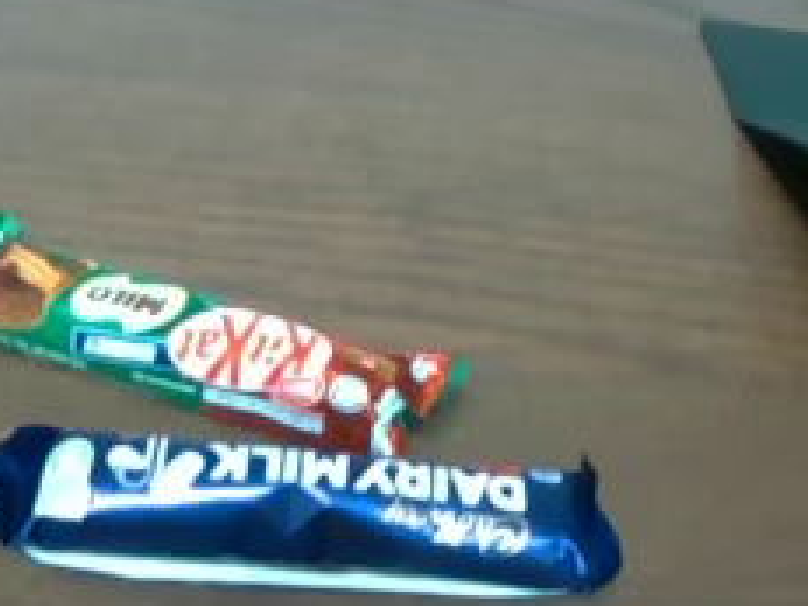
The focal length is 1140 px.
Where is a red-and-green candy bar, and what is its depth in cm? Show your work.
Pixel: (236, 362)
Edges: (171, 401), (206, 294)
Apparent span = sqrt((206 - 171)**2 + (401 - 294)**2) = 113 px
Real span ~ 2.8 cm
Depth = focal length * real span / apparent span = 1140 * 2.8 / 113 = 28.2 cm
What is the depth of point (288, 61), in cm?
42.7
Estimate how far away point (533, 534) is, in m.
0.26
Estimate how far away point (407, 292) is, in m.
0.34
